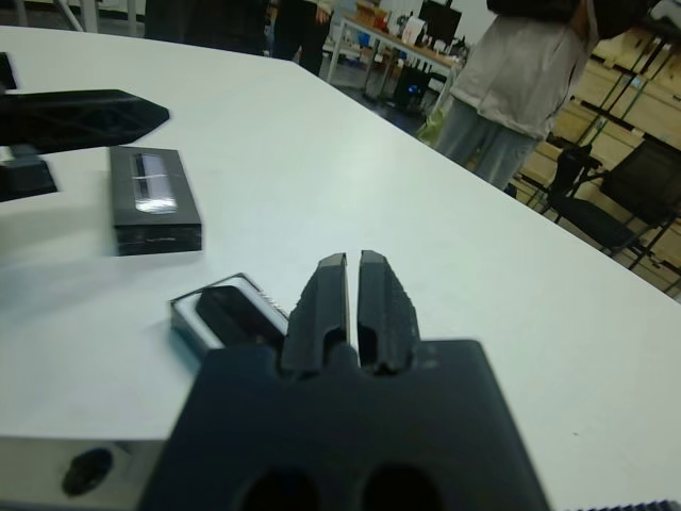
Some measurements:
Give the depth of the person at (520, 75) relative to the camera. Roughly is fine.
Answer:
Approx. 108 cm
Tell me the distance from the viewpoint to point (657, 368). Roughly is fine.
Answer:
Approx. 33 cm
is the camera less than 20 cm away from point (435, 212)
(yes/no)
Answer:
No
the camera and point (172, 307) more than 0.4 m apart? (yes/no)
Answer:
No
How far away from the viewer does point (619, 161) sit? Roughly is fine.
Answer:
Approx. 200 cm
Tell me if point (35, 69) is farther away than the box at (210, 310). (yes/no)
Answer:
Yes
